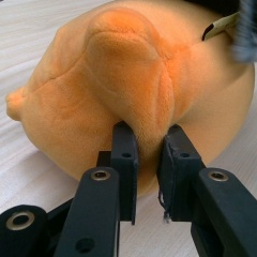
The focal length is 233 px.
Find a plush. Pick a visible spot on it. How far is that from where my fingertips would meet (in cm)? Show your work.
Where the fingertips would meet: at (145, 143), depth ≈ 11.4 cm
Plush: at (128, 91), depth ≈ 8.9 cm
Ahead = object depth − fingertip depth = 8.9 − 11.4 = -2.5 cm
Right of the fingertips ≈ -0.8 cm
Down from the fingertips ≈ -2.2 cm
Distance = √(ahead² + right² + down²) = √((-2.5)² + (-0.8)² + (-2.2)²) = 3.4 cm
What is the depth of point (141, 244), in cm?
14.5
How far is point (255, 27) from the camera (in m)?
0.117
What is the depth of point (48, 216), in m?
0.066
